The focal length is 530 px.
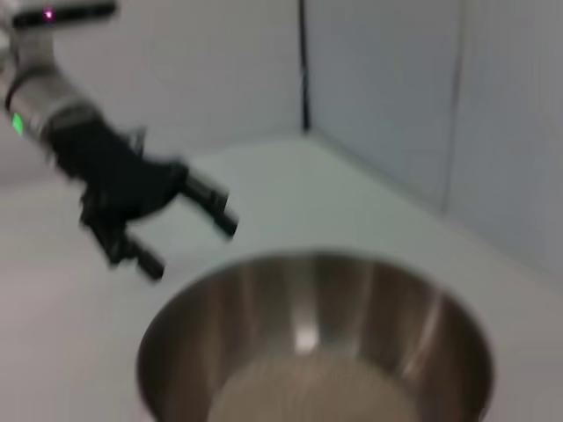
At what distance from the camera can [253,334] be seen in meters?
0.43

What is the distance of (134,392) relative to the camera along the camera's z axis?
0.42m

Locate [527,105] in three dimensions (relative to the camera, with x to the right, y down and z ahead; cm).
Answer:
(22.2, -9.8, 49.7)

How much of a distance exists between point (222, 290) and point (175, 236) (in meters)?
0.21

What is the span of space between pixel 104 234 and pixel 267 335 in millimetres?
154

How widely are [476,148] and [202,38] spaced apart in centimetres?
46.2

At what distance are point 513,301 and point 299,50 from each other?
1.876ft

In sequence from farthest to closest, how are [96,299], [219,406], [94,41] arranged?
[94,41], [96,299], [219,406]

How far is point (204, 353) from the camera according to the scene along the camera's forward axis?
40.7 cm

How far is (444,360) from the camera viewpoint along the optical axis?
38.1 centimetres

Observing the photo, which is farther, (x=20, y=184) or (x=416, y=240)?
(x=20, y=184)

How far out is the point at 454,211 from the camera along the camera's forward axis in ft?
2.08

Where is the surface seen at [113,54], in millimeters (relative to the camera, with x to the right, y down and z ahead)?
(-255, -230, 785)

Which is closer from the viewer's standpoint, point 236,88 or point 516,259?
point 516,259

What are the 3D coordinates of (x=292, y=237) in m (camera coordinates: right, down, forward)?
(0.006, 0.029, 0.611)

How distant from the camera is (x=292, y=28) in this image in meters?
0.88

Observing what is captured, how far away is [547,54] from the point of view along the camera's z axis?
18.19 inches

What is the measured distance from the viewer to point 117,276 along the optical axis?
0.55 metres

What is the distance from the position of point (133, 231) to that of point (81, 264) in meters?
0.08

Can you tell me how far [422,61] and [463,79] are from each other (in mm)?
71

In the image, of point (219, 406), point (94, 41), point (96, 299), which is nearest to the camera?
point (219, 406)

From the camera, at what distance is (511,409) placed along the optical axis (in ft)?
1.27

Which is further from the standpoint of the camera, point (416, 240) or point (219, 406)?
point (416, 240)
